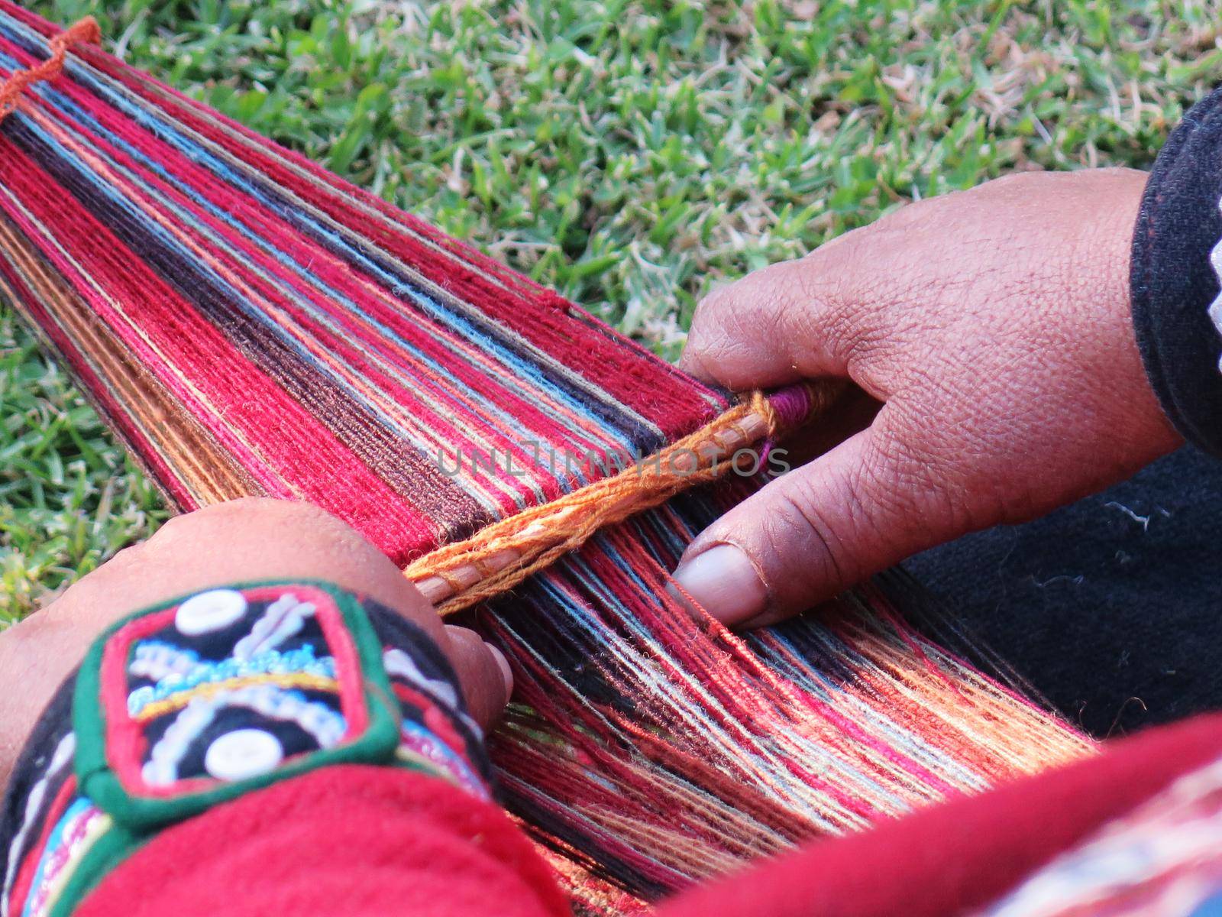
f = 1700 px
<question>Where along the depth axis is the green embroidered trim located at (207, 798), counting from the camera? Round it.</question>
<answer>0.41 meters</answer>
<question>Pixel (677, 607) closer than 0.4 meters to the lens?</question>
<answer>No</answer>
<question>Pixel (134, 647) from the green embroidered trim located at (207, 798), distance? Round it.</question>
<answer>0.06 meters</answer>
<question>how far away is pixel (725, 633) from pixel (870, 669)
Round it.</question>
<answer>0.05 meters</answer>
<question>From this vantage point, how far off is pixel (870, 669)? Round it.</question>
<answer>0.60 meters</answer>
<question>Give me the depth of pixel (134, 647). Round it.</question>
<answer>0.45 meters</answer>
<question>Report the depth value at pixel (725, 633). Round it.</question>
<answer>0.59 meters</answer>
